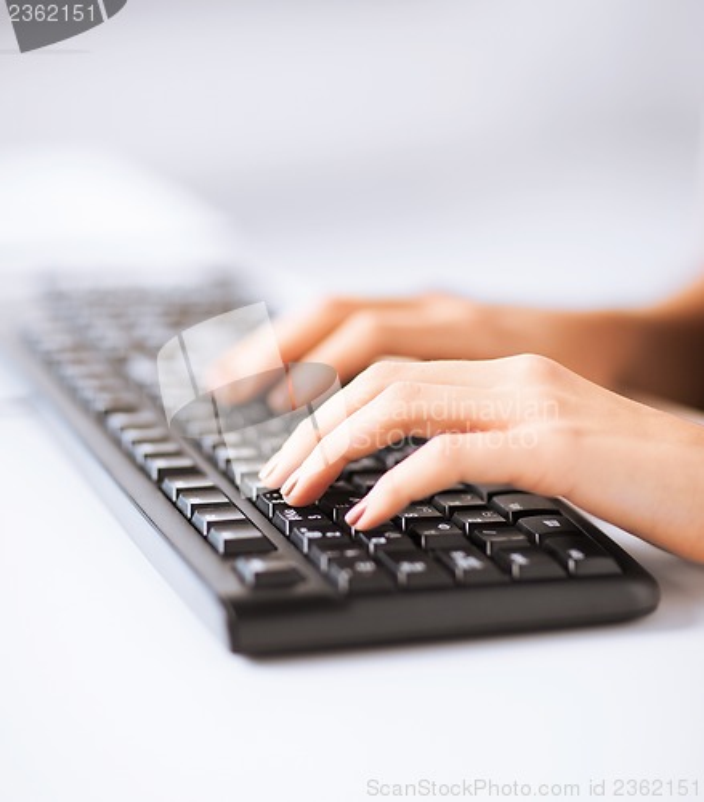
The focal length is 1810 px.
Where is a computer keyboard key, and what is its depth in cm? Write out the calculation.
Location: (414, 570)
Edge pixels: (379, 557), (451, 584)
Size in pixels = sqrt((451 - 379)^2 + (584 - 557)^2) = 77 px
Actual size ≈ 2.6 cm
Distance from the camera = focal length * actual size / size in pixels = 1810 * 2.6 / 77 = 61.1 cm
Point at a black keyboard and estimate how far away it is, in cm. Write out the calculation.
Location: (284, 542)
Edge pixels: (15, 350), (640, 615)
Size in pixels = sqrt((640 - 15)^2 + (615 - 350)^2) = 679 px
Actual size ≈ 23.9 cm
Distance from the camera = focal length * actual size / size in pixels = 1810 * 23.9 / 679 = 63.7 cm
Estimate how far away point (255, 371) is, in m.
0.824
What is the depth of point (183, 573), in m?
0.621
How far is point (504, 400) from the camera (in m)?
0.665
